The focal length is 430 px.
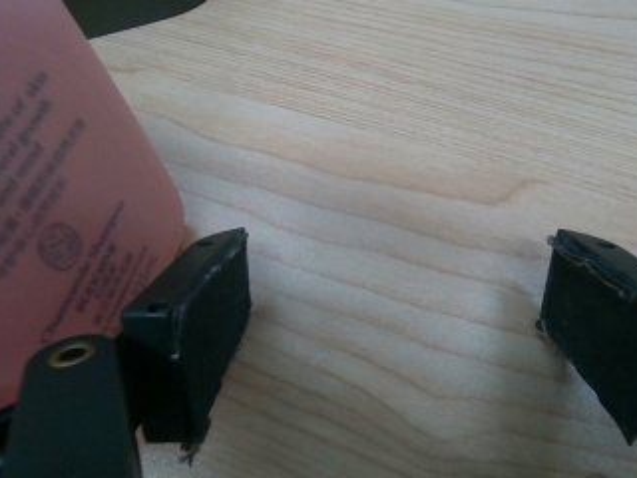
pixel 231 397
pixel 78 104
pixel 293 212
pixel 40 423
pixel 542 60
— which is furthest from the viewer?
pixel 542 60

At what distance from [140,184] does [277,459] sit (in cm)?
6.4

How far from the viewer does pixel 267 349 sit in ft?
0.340

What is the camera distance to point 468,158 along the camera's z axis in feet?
0.409

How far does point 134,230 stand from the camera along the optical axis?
3.33 inches

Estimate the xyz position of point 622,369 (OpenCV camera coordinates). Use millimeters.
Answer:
(49, 21, 66)

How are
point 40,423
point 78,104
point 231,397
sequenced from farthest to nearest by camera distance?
point 231,397
point 78,104
point 40,423

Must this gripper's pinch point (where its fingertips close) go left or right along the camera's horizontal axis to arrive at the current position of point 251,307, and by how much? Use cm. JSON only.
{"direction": "left", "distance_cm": 3.4}

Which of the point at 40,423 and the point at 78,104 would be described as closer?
the point at 40,423

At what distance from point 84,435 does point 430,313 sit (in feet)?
0.252

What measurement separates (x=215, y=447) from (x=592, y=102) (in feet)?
0.478

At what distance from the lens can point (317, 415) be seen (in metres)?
0.096

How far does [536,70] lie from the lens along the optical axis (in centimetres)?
14.0

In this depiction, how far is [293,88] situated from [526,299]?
3.81 inches

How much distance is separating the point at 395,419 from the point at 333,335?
23 millimetres

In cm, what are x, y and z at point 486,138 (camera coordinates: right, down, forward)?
(5.1, -3.1, 12.8)

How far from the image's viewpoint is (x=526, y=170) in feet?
0.398

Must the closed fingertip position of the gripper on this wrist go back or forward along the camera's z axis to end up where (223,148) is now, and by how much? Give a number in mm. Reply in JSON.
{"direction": "forward", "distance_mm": 22}

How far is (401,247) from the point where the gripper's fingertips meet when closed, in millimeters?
6

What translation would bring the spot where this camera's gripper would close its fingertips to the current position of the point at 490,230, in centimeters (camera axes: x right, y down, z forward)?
(2.8, -0.9, 0.2)

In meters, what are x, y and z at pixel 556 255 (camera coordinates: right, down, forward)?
(0.049, 0.003, 0.084)

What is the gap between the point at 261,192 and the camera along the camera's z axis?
12.4 cm

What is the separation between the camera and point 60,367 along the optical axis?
5.6cm

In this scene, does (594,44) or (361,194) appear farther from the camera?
(594,44)

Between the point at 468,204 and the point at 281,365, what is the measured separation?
6.5 cm

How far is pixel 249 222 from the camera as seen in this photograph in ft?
0.393

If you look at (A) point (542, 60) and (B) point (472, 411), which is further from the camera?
(A) point (542, 60)
